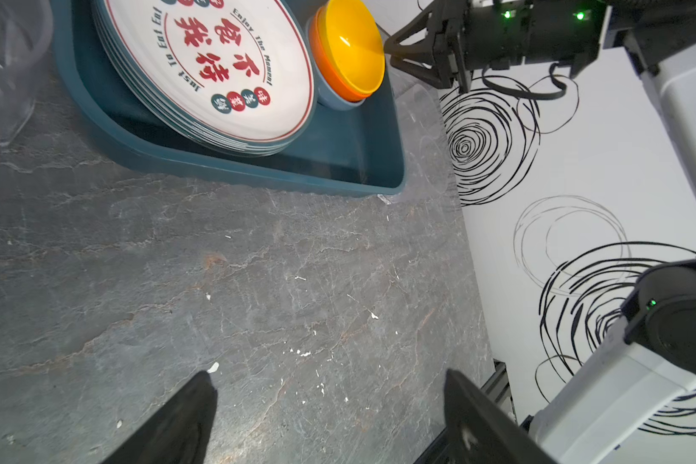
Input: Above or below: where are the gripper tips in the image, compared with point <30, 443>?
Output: In the image, the gripper tips are above point <30, 443>.
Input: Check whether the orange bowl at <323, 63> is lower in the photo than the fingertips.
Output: No.
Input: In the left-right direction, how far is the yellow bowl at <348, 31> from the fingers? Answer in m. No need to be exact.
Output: I'd say 0.03 metres to the right.
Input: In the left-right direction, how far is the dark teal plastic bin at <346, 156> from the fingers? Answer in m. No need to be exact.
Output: I'd say 0.03 metres to the right.
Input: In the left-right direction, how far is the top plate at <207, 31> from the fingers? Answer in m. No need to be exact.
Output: I'd say 0.11 metres to the left.
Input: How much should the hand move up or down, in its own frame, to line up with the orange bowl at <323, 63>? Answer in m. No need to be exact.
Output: Move 0.09 metres up.
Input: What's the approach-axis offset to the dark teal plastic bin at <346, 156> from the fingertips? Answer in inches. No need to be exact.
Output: 14 inches from the fingertips.
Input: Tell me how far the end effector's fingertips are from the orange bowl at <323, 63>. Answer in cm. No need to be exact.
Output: 33 centimetres, roughly.
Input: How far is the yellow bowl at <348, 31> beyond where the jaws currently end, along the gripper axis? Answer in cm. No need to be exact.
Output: About 38 centimetres along the axis.
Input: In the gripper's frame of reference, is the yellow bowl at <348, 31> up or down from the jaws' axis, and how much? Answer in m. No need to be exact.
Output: You'd move 0.13 metres up.
